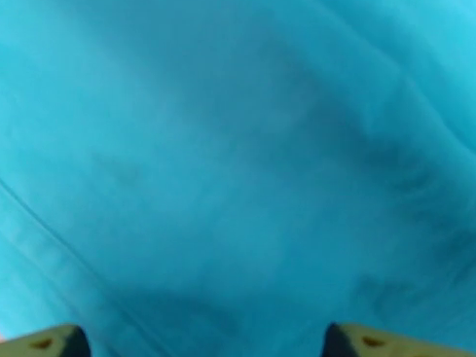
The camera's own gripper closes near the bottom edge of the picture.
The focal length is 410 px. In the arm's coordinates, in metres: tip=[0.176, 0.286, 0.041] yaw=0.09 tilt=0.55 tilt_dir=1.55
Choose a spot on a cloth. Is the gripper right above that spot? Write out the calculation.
Cloth: at (185, 99)
Spot straight below the gripper: (210, 313)
Offset right in the image: about -0.007 m
Offset up in the image: about 0.064 m
Image right, in the arm's axes = (cos(yaw), sin(yaw)) = (cos(0.09), sin(0.09)) = (0.996, 0.090)
Image up, in the arm's axes = (-sin(yaw), cos(yaw)) = (-0.090, 0.996)
Move = offset right * image right + offset up * image up = -0.007 * (0.996, 0.090) + 0.064 * (-0.090, 0.996) = (-0.013, 0.063) m
New position = tip + move = (0.176, 0.286) + (-0.013, 0.063) = (0.163, 0.349) m
Distance to move = sqrt((-0.013)^2 + 0.063^2) = 0.064 m
Lined up (within 0.02 m)? 0.064 >= 0.02, so no
